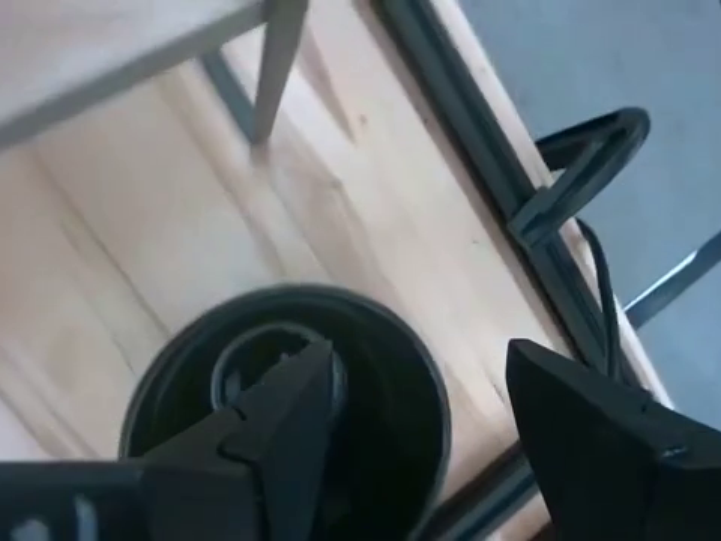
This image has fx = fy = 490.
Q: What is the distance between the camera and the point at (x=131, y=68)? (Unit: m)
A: Roughly 0.099 metres
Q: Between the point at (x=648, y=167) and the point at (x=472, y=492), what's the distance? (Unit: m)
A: Roughly 1.276 metres
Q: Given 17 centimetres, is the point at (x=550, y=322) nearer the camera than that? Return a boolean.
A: False
